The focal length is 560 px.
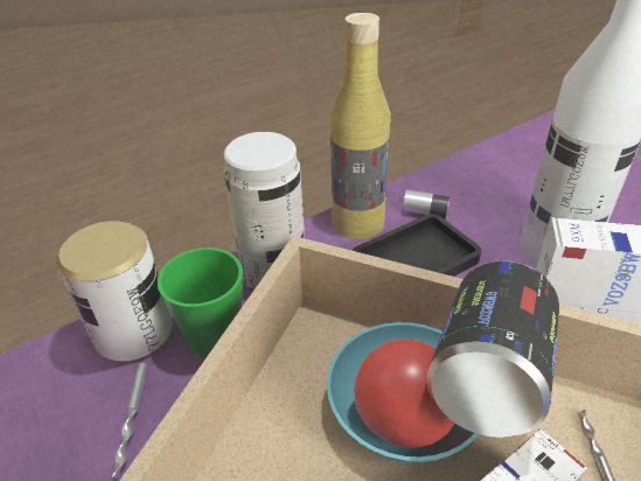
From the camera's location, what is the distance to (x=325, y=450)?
0.429 m

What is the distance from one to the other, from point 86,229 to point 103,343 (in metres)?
0.101

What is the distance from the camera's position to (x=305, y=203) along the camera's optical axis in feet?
6.179

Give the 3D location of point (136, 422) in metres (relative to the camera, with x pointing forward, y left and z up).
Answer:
(0.455, 0.152, -0.150)

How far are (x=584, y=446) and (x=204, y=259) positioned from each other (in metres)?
0.346

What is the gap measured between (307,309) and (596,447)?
0.267 meters

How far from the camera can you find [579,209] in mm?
522

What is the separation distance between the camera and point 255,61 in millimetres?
2799

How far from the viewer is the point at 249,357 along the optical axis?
456mm

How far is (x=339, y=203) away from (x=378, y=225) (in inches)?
2.15

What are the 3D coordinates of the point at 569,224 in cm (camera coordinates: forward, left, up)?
(48.8, -21.7, 1.4)

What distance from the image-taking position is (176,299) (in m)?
0.496

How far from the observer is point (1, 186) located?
6.625 feet

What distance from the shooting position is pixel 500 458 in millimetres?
420

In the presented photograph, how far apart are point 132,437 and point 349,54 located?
1.239 ft

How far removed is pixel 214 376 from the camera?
1.322ft

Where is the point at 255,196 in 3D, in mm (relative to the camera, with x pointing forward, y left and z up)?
(479, 56, 38)
